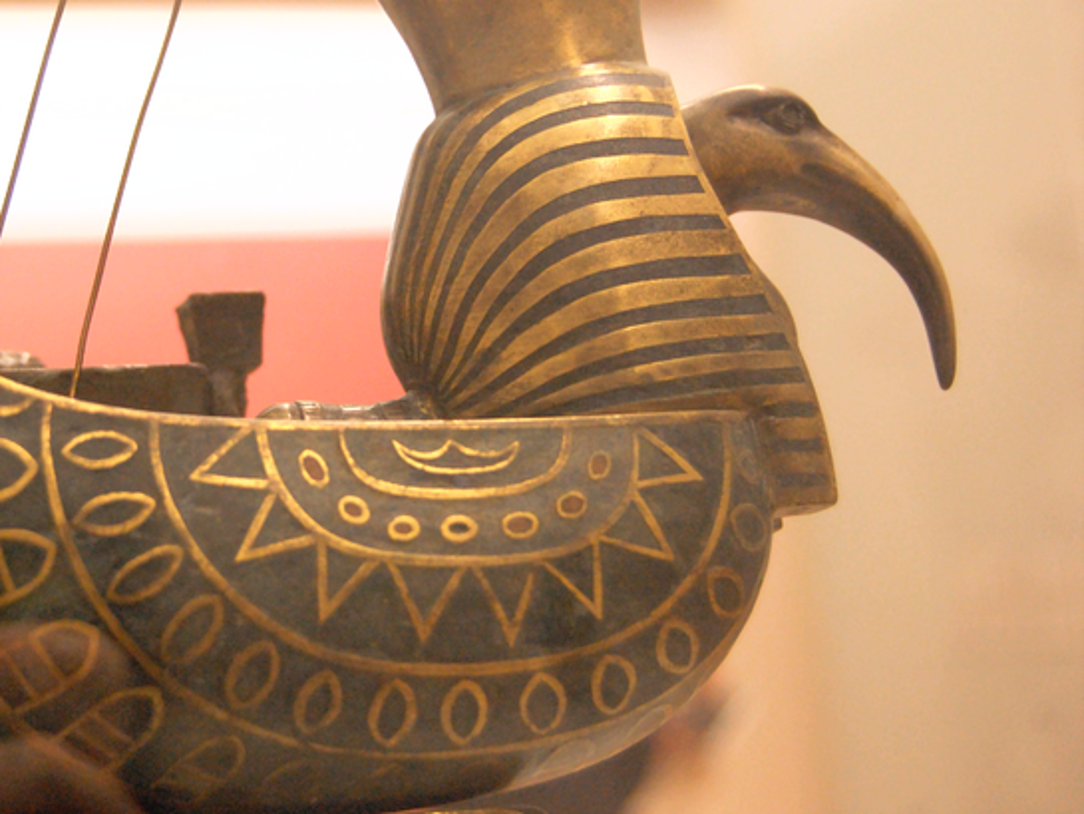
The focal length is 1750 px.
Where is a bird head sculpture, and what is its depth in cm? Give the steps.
Location: (818, 190)
Endpoints: (703, 98), (953, 321)
Size in the image = √((953 - 703)² + (321 - 98)²) = 335 px
Actual size ≈ 3.7 cm
Depth = focal length · actual size / size in the image = 1750 · 3.7 / 335 = 19.3 cm
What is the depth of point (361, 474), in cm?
15.2
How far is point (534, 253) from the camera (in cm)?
17.3
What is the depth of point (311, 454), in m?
0.15
